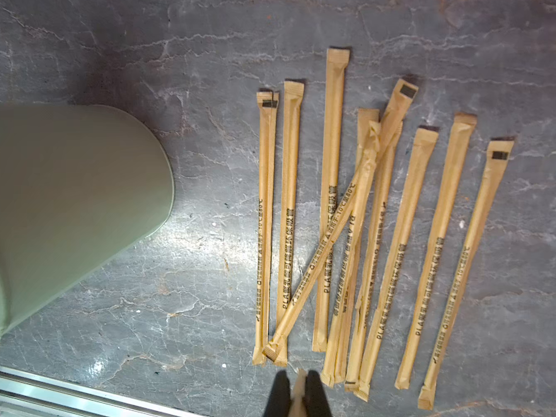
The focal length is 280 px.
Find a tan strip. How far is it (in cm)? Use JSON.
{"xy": [500, 148], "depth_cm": 19.9}
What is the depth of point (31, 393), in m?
0.340
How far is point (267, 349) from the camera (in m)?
0.277
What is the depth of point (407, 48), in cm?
18.7
